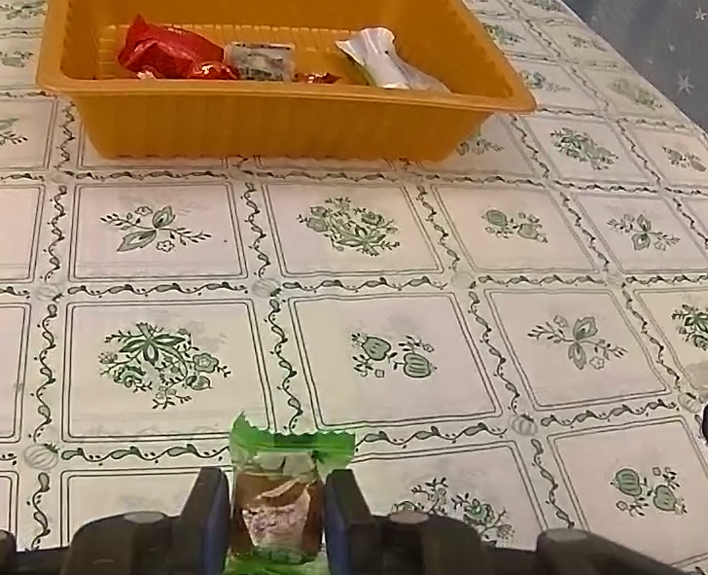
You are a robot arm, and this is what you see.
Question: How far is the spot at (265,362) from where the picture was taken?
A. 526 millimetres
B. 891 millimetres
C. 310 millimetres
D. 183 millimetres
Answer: C

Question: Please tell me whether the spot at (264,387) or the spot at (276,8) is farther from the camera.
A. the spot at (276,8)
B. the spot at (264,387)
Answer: A

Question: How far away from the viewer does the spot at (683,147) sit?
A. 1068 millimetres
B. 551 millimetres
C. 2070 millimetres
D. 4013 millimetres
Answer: B

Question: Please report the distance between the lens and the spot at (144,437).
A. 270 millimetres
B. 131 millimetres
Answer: A

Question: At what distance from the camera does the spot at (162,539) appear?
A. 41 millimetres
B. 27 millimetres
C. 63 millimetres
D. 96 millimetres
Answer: D

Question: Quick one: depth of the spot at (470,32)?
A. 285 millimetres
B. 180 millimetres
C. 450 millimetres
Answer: C

